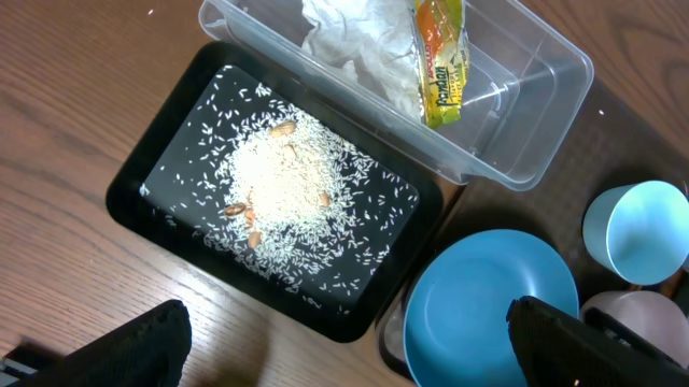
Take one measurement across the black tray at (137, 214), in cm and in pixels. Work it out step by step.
Real span: about 29.6 cm
Opposite edges: (155, 119), (410, 263)
Apparent span = sqrt((410 - 155)^2 + (263 - 119)^2) = 293 px
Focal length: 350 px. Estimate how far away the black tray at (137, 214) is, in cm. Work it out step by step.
Depth = focal length * real span / apparent span = 350 * 29.6 / 293 = 35.4 cm
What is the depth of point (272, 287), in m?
0.36
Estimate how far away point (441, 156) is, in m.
0.35
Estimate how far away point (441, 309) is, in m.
0.40
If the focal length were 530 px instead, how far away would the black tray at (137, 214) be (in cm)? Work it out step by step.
Depth = focal length * real span / apparent span = 530 * 29.6 / 293 = 53.5 cm
